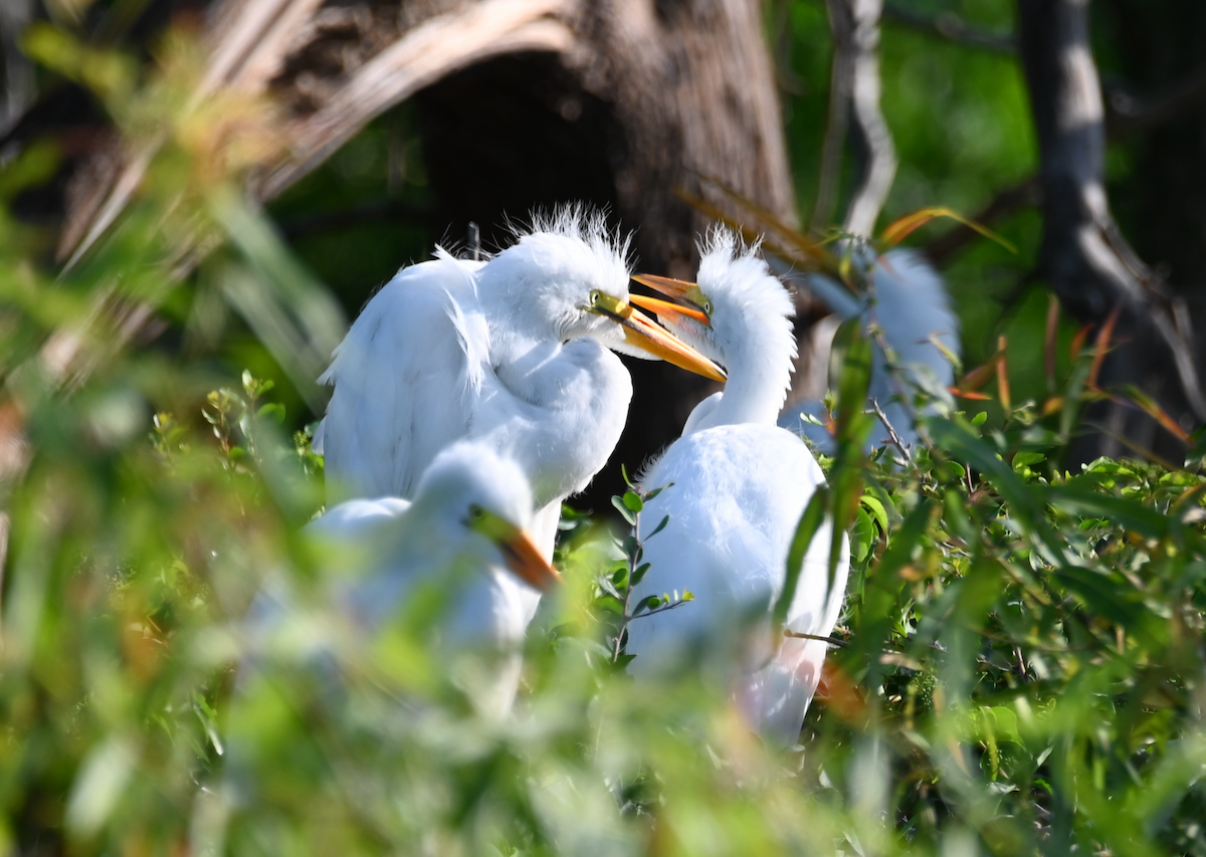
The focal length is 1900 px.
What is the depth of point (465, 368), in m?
1.48
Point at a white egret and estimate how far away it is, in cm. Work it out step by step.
Position in the image: (736, 501)
Opposite edges: (722, 230), (768, 740)
Size in pixels = sqrt((768 - 722)^2 + (740 - 230)^2) = 512 px
Actual size ≈ 37.4 cm
Distance from the camera = focal length * actual size / size in pixels = 1900 * 37.4 / 512 = 138.8 cm
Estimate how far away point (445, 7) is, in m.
2.09
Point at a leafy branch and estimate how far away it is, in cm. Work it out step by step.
Position in the image: (635, 569)
Opposite edges: (626, 470), (626, 663)
Size in pixels = 663 - 470 = 193 px
Actual size ≈ 13.0 cm
Distance from the camera = focal length * actual size / size in pixels = 1900 * 13.0 / 193 = 128.0 cm
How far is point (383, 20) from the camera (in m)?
2.06
